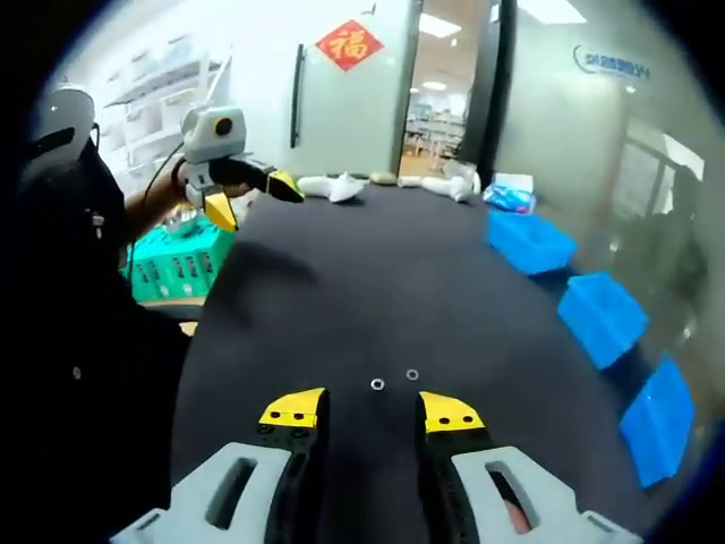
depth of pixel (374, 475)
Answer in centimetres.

11 centimetres or so.

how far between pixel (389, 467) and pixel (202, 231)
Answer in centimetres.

Best guess: 146 centimetres.

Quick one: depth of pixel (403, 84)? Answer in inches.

Looks like 48 inches.

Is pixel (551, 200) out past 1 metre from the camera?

no

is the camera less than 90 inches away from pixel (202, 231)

yes

